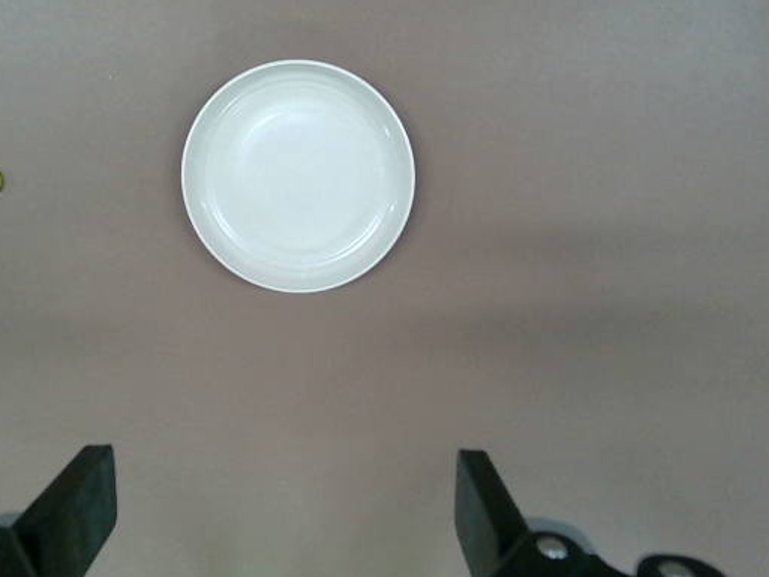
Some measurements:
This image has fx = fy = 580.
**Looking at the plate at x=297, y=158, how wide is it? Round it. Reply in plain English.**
That'd be about 0.20 m.

